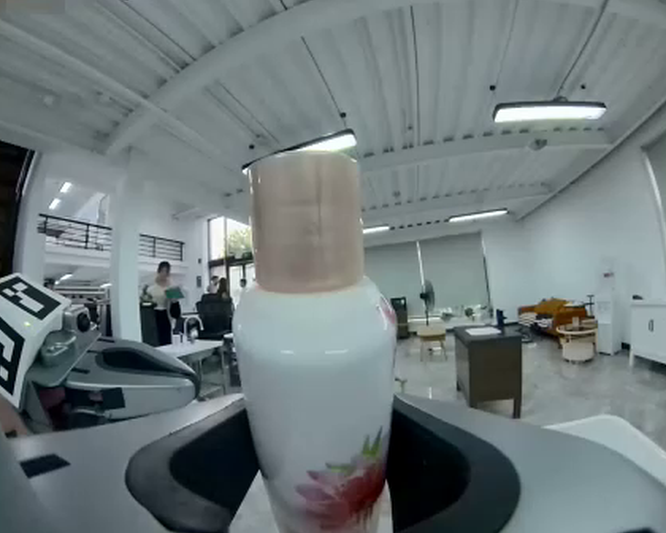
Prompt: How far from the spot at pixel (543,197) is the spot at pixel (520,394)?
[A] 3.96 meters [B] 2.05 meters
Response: A

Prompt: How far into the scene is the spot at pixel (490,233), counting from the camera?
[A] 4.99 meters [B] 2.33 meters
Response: A

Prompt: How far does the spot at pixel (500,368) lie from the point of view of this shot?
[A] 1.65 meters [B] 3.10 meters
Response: A

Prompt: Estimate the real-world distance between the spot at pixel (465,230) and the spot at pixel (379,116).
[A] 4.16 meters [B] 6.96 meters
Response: A

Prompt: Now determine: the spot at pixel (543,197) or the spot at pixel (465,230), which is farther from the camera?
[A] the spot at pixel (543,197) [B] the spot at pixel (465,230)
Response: B

